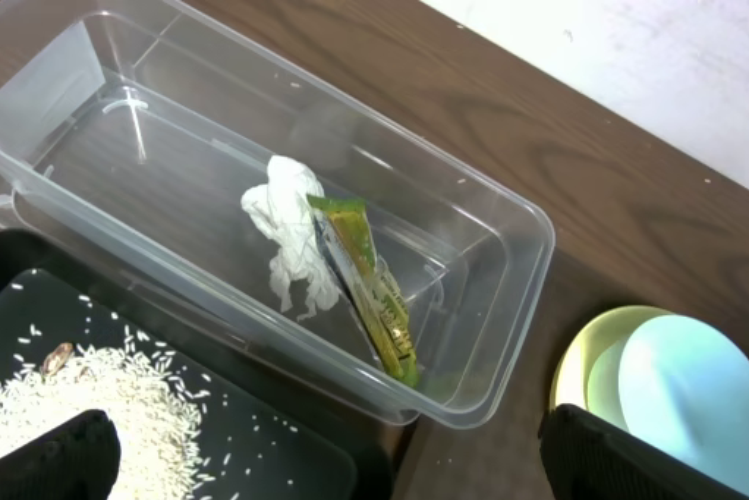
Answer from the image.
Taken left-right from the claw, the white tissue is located 3.3 centimetres to the left.
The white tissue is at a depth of 31.1 centimetres.
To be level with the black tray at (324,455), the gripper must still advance 14.4 centimetres.
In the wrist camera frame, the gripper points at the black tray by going down.
